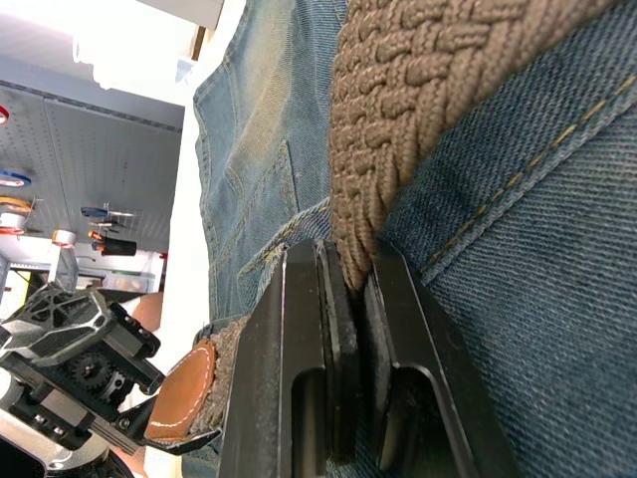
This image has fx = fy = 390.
<question>By how much does the camera's distance to pixel (260, 131) exceed its distance to pixel (561, 349)? Round it.</question>
<answer>16 centimetres.</answer>
<question>By how much does the camera's distance to pixel (112, 72) exceed its distance to pixel (580, 423)? Round it.</question>
<answer>52 centimetres.</answer>
<question>Could you tell me how far apart pixel (601, 324) and pixel (260, 131) really are? Round it.</question>
<answer>19 centimetres.</answer>
<question>depth of pixel (601, 324)
Round it.</question>
<answer>6 centimetres.</answer>
<question>How far away does pixel (343, 461) sit from the point where this was shot? Round it.</question>
<answer>7 centimetres.</answer>
<question>How far from the camera would you say pixel (488, 230) is? Round it.</question>
<answer>8 centimetres.</answer>
<question>Measure pixel (561, 349) to pixel (343, 461), straight line. Round it.</question>
<answer>4 centimetres.</answer>
